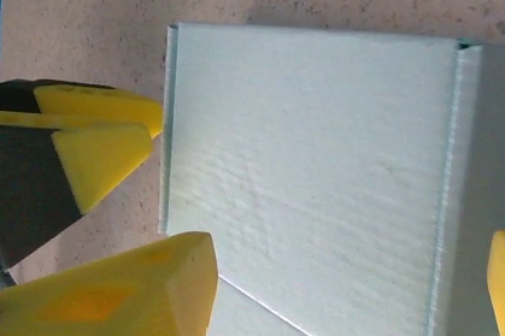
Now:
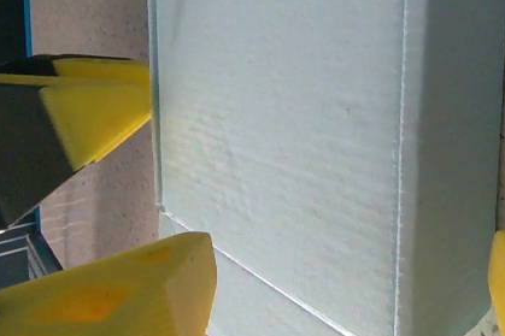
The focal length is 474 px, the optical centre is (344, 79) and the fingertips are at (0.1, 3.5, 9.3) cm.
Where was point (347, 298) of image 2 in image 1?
out of view
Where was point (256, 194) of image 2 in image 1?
[280, 235]
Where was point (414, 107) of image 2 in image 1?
[459, 178]
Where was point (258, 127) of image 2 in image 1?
[289, 173]
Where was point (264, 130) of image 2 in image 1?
[295, 177]
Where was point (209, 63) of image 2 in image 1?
[236, 105]
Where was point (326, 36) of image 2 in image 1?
[372, 101]
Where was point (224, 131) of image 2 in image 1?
[248, 171]
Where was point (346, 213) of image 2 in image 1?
[380, 263]
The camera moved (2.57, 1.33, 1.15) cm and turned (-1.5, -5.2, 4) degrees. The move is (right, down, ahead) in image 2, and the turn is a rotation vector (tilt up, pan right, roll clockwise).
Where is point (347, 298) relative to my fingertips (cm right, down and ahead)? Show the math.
In image 1: out of view, so can't triangulate
Estimated depth ≈ 12.4 cm
Right of the camera = (x − centre x) × depth ÷ focal length = (347 − 344) × 12.4 ÷ 474 = 0.1 cm
Down from the camera = (y − centre y) × depth ÷ focal length = (298 − 79) × 12.4 ÷ 474 = 5.7 cm
From the fingertips = (right, down, depth) − fingertips = (0.1, 5.7, 12.4) − (0.1, 3.5, 9.3) = (0.0, 2.2, 3.1) cm
Is that point where the fingertips would close? no
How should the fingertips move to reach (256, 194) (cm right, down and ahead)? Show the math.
In image 1: (280, 235)
Lens distortion: small
Corrected for the turn = (280, 235) rotated by (1.5, 5.2, -4) degrees = (334, 223)
Parallax in x = 334 − 256 = 78 px
Pixels from centre = 334 − 344 = -10 px
Depth = (focal length × move right − pixels from centre × move ahead) ÷ parallax = (474 × 2.57 − (-10) × 1.15) ÷ 78 = (1218.18 − (-11.5)) ÷ 78 = 1229.68 ÷ 78 = 15.8 cm
Right of the camera = (x − centre x) × depth ÷ focal length = (256 − 344) × 15.8 ÷ 474 = -2.9 cm
Down from the camera = (y − centre y) × depth ÷ focal length = (194 − 79) × 15.8 ÷ 474 = 3.8 cm
From the fingertips = (right, down, depth) − fingertips = (-2.9, 3.8, 15.8) − (0.1, 3.5, 9.3) = (-3.0, 0.3, 6.5) cm
Is that point where the fingertips would close? no
